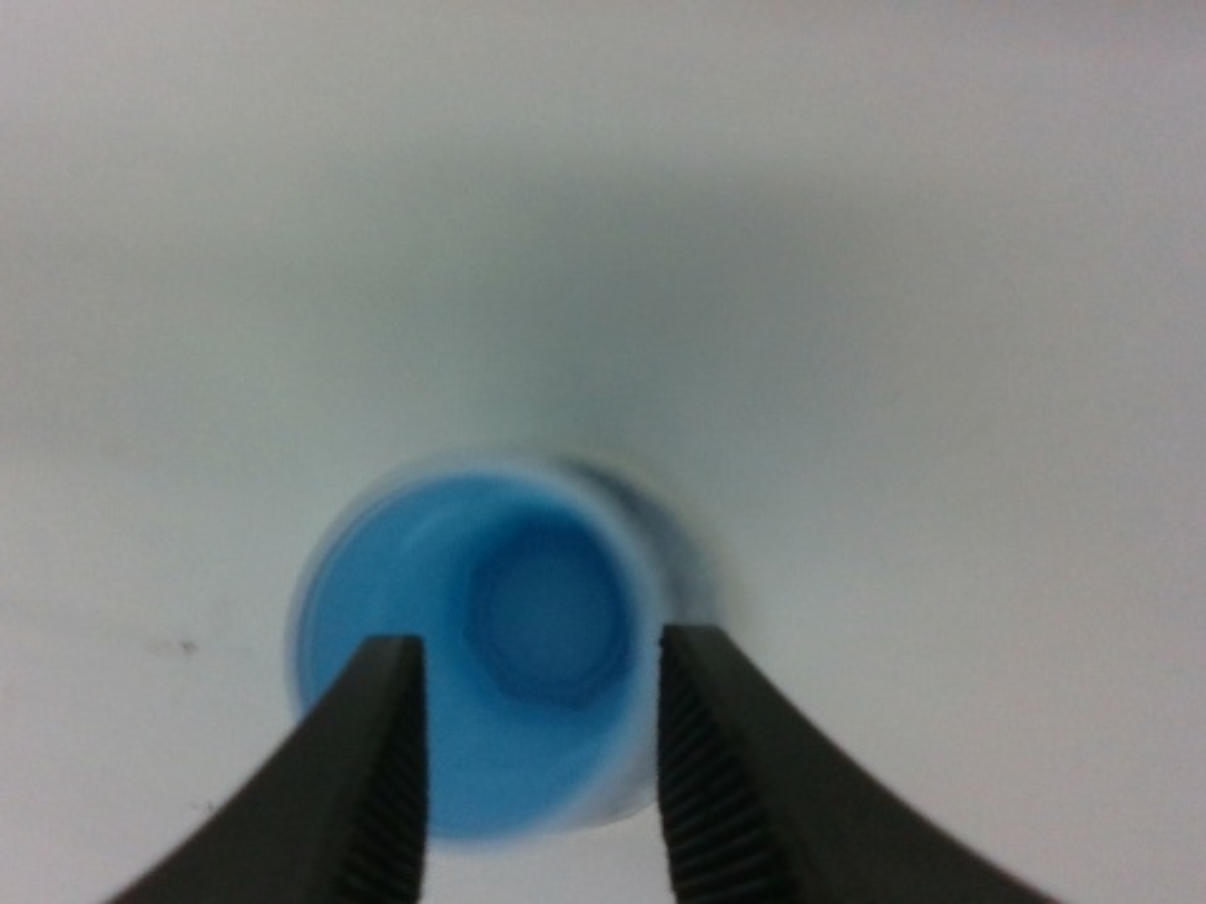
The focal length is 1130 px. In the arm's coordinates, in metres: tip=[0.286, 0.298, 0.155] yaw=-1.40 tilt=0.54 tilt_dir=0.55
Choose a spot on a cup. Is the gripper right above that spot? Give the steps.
Cup: at (491, 639)
Spot straight below the gripper: (668, 690)
Error right in the image ≈ -0.041 m
Error up in the image ≈ 0.012 m
Image right, in the arm's axes = (cos(yaw), sin(yaw)) = (cos(-1.40), sin(-1.40)) = (0.170, -0.985)
Image up, in the arm's axes = (-sin(yaw), cos(yaw)) = (0.985, 0.170)
Move = error right × image right + error up × image up = -0.041 × (0.170, -0.985) + 0.012 × (0.985, 0.170) = (0.005, 0.042) m
Target = tip + move = (0.286, 0.298) + (0.005, 0.042) = (0.291, 0.340) m
Length of the move = √(0.005² + 0.042²) = 0.042 m
Lined up (within 0.02 m)? 0.042 ≥ 0.02, so no
